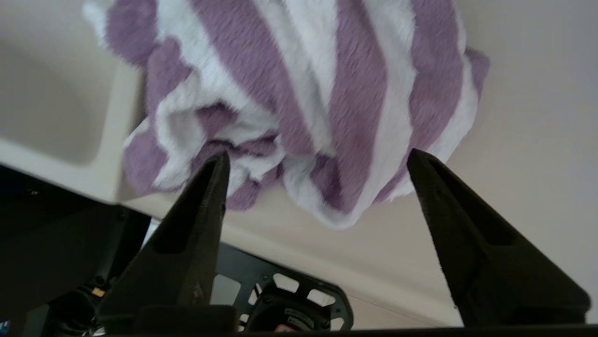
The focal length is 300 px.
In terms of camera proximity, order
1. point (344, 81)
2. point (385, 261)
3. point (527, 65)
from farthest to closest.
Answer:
1. point (385, 261)
2. point (527, 65)
3. point (344, 81)

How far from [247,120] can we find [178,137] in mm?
36

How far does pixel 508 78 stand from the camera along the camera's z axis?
0.596ft

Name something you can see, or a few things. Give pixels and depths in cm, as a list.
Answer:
- towel (303, 98): 14.2 cm

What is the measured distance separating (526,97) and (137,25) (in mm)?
226

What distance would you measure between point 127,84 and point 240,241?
5.31 inches

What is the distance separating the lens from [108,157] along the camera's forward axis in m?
0.17

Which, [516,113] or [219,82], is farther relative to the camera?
[516,113]

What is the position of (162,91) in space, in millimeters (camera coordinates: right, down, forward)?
(-68, -39, 148)

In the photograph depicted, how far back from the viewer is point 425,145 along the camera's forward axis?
0.16 metres

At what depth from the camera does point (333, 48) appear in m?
0.14

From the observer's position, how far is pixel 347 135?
14.1 cm

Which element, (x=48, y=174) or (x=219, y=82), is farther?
(x=48, y=174)

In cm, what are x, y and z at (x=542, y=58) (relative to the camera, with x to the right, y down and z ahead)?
(14.3, -6.6, 17.6)

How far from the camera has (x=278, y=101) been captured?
14.2cm

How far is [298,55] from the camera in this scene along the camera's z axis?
139 mm

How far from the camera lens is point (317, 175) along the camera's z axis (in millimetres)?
164

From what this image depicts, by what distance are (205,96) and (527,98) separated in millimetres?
190
